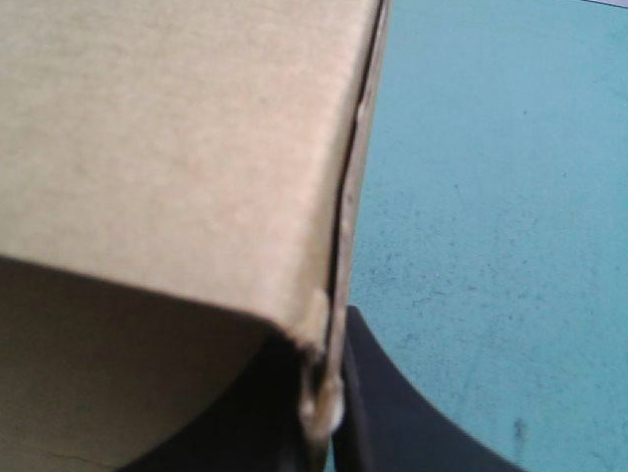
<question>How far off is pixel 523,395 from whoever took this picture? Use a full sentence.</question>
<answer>The camera is separated from pixel 523,395 by 270 millimeters.</answer>
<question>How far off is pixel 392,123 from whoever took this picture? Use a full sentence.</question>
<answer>The camera is separated from pixel 392,123 by 350 millimeters.</answer>
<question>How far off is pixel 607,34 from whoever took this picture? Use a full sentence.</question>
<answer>The camera is separated from pixel 607,34 by 411 millimeters.</answer>
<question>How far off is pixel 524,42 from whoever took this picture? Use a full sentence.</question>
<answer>The camera is separated from pixel 524,42 by 399 millimeters.</answer>
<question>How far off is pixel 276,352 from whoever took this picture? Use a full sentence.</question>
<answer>The camera is separated from pixel 276,352 by 95 millimeters.</answer>
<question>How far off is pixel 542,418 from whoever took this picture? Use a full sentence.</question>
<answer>The camera is separated from pixel 542,418 by 265 millimeters.</answer>
